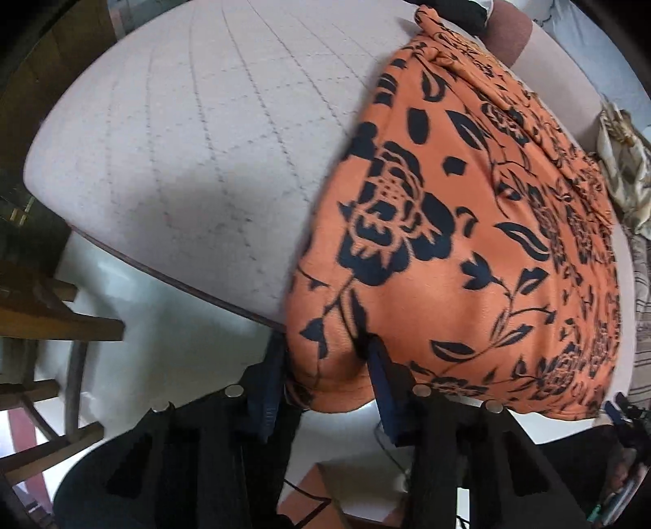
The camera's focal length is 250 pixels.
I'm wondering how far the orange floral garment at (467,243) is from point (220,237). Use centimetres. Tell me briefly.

Roughly 11.6 centimeters in a straight line.

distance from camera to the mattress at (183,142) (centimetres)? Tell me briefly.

11.2 centimeters from the camera.

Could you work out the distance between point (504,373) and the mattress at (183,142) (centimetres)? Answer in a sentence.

That's roughly 23.1 centimeters.

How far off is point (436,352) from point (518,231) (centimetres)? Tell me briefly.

About 8.4 centimeters.

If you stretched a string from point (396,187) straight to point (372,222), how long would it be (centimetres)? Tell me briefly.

Straight line: 2.1 centimeters.

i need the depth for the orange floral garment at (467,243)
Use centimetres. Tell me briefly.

About 10.4 centimeters from the camera.

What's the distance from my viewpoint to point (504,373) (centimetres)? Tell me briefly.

Roughly 11.0 centimeters.

